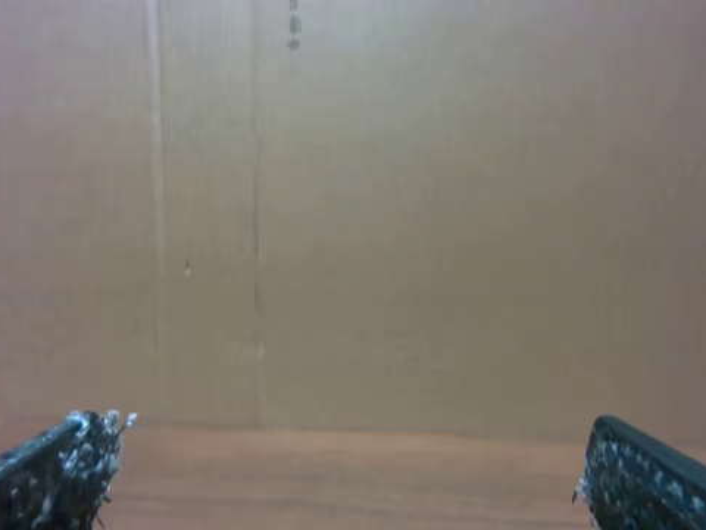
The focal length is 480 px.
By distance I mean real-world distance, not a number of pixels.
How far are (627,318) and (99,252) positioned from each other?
28.20 inches

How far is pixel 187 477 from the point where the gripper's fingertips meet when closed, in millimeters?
545

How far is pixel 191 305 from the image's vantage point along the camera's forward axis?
2.179 ft

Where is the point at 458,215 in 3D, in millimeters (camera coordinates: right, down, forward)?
(136, -64, 614)

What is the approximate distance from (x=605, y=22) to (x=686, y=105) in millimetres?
140

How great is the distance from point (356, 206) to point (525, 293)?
0.813 feet

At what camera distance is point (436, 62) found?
0.591m

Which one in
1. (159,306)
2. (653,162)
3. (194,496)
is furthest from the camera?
(159,306)

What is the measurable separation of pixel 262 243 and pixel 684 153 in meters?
0.543

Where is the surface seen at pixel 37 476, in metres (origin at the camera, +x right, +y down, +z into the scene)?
(-0.047, 0.032, 0.071)

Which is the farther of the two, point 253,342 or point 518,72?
point 253,342

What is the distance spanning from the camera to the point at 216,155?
63.3 centimetres

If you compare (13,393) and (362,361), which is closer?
(362,361)

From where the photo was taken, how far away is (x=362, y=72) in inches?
23.69

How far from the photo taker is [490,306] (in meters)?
0.626

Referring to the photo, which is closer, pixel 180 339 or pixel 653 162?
pixel 653 162

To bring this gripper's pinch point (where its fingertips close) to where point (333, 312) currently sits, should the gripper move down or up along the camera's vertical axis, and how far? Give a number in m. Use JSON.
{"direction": "down", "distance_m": 0.030}

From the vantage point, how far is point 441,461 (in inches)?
23.10

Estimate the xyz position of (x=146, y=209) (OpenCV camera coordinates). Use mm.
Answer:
(-282, -75, 651)

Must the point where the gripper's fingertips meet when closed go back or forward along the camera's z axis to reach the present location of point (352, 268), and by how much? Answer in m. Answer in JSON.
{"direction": "forward", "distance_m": 0.542}

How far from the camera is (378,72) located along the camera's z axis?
23.61 inches

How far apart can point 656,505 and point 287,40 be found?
25.00 inches

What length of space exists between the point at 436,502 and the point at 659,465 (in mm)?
491

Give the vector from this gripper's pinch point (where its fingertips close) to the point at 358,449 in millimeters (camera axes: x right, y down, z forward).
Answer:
(6, 203, 520)

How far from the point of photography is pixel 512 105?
588mm

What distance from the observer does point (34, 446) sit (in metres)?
0.075

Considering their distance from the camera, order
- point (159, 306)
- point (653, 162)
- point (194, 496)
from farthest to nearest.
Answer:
1. point (159, 306)
2. point (653, 162)
3. point (194, 496)
